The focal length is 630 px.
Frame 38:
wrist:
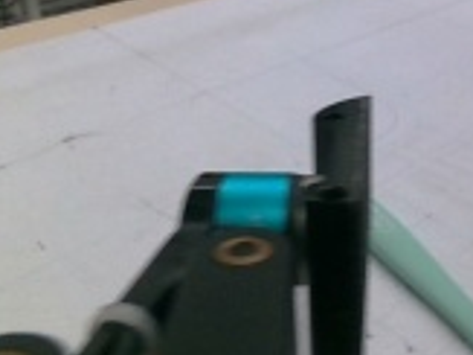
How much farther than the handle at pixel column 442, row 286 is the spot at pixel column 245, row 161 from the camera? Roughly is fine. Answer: Approximately 3 inches.
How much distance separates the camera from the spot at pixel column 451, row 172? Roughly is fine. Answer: 11 inches or so.
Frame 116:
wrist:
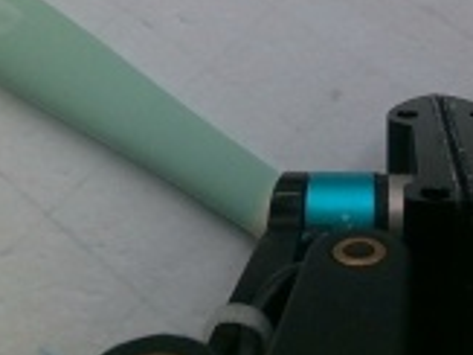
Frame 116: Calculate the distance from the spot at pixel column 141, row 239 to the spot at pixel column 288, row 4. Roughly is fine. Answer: Roughly 2 inches in a straight line.
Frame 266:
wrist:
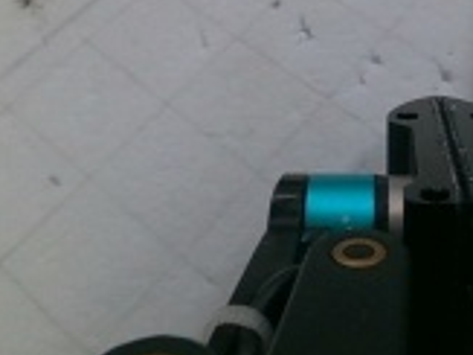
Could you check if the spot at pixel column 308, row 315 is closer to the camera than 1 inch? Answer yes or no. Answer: No.
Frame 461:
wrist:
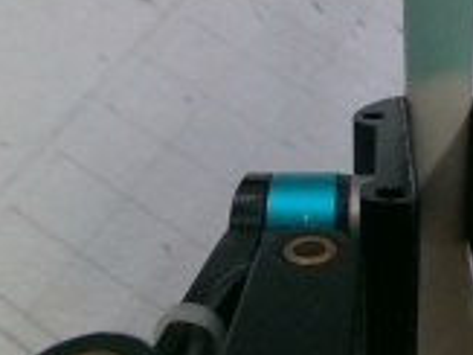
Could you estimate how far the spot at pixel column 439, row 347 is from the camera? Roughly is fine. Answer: Maybe 4 inches.
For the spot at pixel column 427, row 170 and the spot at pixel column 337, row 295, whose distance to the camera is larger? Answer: Probably the spot at pixel column 427, row 170.
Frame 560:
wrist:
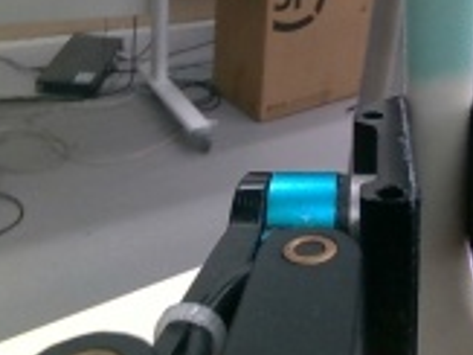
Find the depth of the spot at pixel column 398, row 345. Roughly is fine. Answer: Estimated at 3 inches.
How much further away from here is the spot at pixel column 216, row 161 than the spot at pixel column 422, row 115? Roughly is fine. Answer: The spot at pixel column 216, row 161 sits 70 inches further back.
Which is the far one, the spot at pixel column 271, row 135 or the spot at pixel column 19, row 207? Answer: It's the spot at pixel column 271, row 135.
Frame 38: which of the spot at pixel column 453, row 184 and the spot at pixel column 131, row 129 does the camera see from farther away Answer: The farther one is the spot at pixel column 131, row 129.
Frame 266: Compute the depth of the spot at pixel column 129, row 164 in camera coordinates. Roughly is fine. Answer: Looks like 5 inches.
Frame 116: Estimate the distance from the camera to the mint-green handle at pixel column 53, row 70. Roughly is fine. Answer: Close to 5 inches.
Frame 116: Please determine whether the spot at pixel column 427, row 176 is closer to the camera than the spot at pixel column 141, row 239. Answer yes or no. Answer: Yes.
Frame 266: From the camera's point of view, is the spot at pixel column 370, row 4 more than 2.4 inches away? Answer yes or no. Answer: Yes.
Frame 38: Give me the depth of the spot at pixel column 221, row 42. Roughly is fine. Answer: That's 17 inches.
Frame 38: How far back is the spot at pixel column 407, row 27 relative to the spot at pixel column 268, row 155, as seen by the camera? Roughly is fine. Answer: 5 inches more distance.
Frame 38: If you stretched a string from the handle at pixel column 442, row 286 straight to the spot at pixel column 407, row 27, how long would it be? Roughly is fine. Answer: About 11 inches.
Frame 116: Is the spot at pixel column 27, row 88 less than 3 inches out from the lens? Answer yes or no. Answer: No.
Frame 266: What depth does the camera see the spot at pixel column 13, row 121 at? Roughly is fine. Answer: Estimated at 5 inches.
